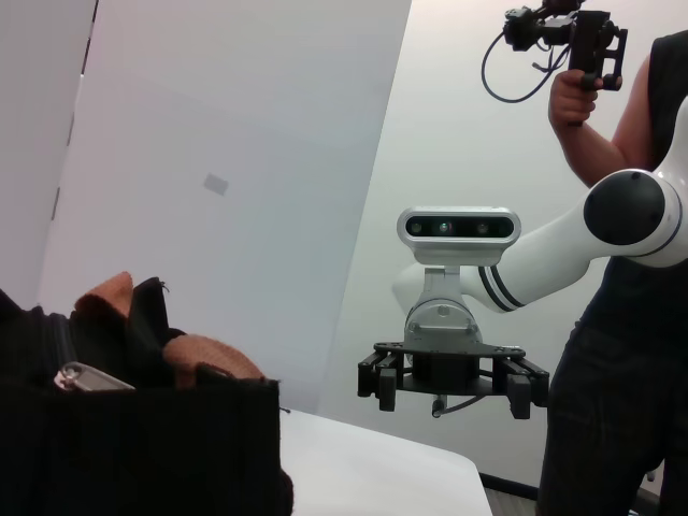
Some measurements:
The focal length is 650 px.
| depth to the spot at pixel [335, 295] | 0.91 m |
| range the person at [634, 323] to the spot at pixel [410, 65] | 1.38 m |
